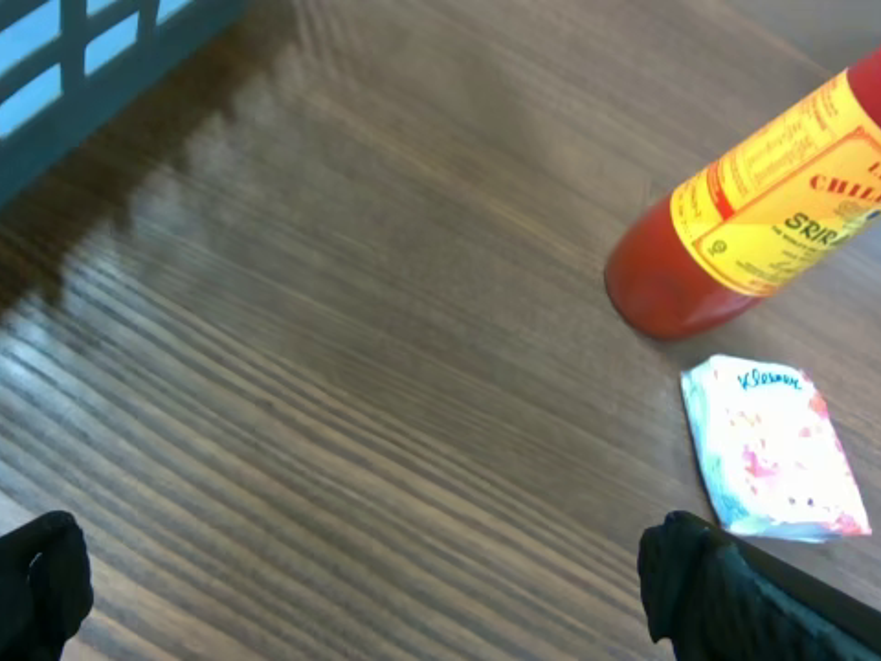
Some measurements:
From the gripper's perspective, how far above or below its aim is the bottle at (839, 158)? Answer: 3.8 centimetres up
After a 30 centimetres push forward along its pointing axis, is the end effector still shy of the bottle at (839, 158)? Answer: No
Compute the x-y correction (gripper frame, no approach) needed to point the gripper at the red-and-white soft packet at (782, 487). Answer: 16.1 centimetres right, 8.5 centimetres down
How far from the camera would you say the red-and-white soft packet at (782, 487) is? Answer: ~23.3 centimetres
